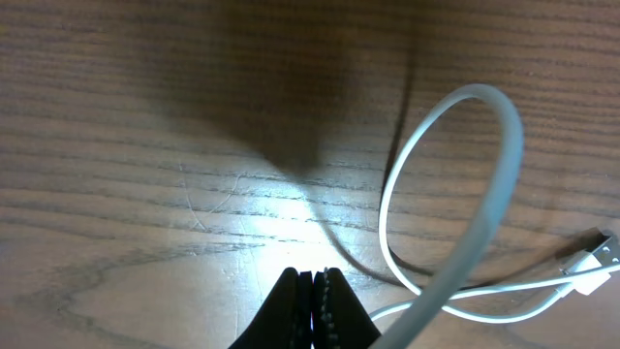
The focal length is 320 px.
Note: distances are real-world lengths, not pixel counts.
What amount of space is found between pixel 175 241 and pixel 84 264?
4.1cm

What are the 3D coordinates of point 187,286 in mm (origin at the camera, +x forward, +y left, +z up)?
(140, 56, -50)

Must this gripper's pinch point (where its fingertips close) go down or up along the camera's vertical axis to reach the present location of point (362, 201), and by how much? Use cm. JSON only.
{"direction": "up", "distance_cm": 2.3}

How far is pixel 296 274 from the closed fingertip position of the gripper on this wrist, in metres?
0.010

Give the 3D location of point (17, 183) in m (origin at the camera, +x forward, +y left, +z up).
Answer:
(0.117, 0.111, -0.003)

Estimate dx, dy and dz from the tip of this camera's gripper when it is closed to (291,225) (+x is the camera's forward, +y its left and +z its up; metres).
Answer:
(0.036, 0.008, 0.013)

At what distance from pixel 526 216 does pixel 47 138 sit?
192mm

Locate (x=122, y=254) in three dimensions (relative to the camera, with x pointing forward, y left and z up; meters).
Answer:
(0.132, 0.080, -0.034)

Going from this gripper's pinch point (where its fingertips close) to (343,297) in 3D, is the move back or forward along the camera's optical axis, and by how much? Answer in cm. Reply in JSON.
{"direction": "back", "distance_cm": 2.2}

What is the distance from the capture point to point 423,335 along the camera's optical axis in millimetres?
161

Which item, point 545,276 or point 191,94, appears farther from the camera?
point 545,276

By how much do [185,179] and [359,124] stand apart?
0.069 meters

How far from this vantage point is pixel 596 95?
0.117 metres

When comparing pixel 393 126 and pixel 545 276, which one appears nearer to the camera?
pixel 393 126

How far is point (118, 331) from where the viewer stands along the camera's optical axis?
148 millimetres

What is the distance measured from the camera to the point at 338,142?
0.118 meters

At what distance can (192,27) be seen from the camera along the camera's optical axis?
101 millimetres

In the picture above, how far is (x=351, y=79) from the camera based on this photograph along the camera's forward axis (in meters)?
0.110

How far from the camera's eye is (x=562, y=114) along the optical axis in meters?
0.119

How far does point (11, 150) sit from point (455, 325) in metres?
0.204

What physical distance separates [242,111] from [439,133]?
0.241 feet

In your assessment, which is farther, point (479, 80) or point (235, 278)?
point (235, 278)

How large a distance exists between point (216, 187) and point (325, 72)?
60mm

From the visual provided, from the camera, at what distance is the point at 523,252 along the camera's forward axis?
0.143 m

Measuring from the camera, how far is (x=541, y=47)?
0.357 feet
